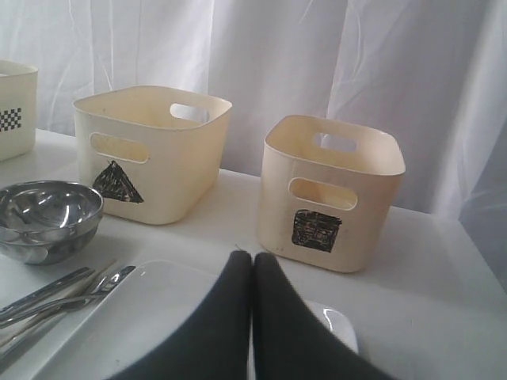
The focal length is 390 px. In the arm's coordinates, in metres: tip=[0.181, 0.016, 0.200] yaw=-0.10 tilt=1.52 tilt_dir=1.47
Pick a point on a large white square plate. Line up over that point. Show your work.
Large white square plate: pixel (143, 309)
Spot straight below the gripper: below the image
Offset right in the image ≈ -0.084 m
Offset up in the image ≈ 0.209 m
Image right, in the arm's axes = (cos(yaw), sin(yaw)) = (cos(-0.10), sin(-0.10)) = (0.995, -0.100)
Image up, in the arm's axes = (-sin(yaw), cos(yaw)) = (0.100, 0.995)
Move = offset right * image right + offset up * image up = -0.084 * (0.995, -0.100) + 0.209 * (0.100, 0.995) = (-0.063, 0.216) m
New position = tip + move = (0.181, 0.016) + (-0.063, 0.216) = (0.118, 0.232) m
Length of the move = sqrt((-0.063)^2 + 0.216^2) = 0.225 m
Lined up already (within 0.02 m)? 0.225 >= 0.02, so no
